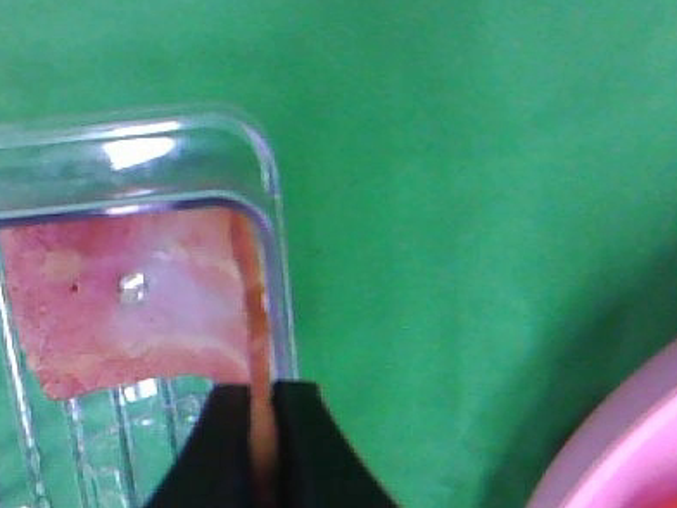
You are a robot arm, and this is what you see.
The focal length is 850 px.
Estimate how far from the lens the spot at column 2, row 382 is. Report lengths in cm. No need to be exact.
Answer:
19cm or so.
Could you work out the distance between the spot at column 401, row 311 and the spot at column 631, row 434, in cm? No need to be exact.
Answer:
It comes to 5cm.
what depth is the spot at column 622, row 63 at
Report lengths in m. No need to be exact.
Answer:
That's 0.18m.
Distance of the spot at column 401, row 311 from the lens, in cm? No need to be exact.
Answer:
I'd say 19cm.
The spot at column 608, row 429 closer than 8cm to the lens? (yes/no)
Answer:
No
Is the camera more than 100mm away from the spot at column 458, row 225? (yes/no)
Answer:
Yes
